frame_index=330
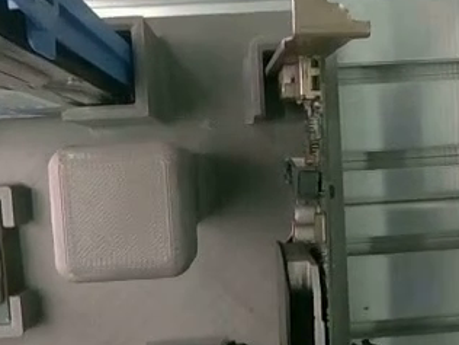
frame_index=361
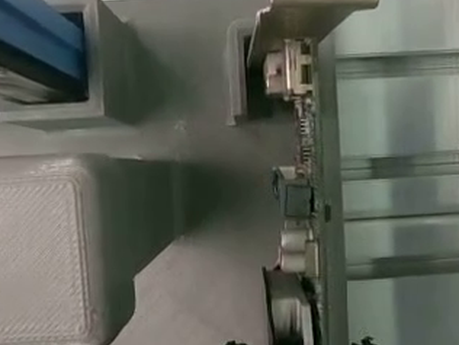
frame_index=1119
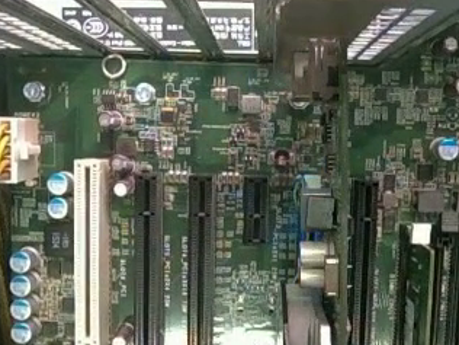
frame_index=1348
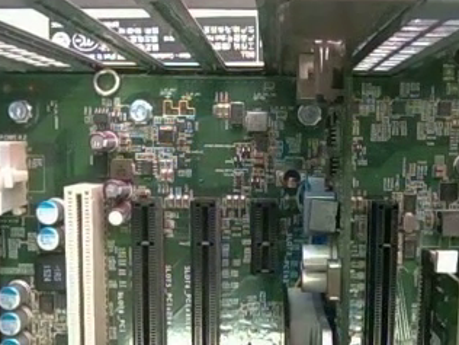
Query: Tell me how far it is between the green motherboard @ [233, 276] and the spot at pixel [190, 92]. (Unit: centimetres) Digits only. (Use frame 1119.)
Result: 7
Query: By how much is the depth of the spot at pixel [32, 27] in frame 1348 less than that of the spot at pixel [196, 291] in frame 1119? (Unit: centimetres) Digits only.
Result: 9
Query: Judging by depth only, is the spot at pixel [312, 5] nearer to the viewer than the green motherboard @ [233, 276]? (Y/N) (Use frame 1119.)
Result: Y
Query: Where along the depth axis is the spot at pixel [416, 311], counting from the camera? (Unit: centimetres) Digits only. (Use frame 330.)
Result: 26
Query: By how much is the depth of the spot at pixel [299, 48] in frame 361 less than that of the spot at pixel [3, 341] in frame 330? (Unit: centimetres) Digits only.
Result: 12
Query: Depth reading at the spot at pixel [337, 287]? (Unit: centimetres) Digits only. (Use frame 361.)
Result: 22
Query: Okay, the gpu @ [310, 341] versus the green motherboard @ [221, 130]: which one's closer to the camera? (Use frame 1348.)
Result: gpu
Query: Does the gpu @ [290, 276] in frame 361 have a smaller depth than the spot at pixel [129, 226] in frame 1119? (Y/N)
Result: Y
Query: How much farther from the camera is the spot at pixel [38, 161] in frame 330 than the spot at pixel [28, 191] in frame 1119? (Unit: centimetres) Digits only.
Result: 4
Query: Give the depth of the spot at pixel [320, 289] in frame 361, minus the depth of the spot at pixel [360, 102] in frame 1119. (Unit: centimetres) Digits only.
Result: -7
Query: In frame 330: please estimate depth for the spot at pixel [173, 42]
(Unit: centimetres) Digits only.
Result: 26
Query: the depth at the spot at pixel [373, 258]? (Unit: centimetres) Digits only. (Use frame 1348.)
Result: 20
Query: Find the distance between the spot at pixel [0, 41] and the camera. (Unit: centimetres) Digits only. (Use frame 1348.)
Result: 14
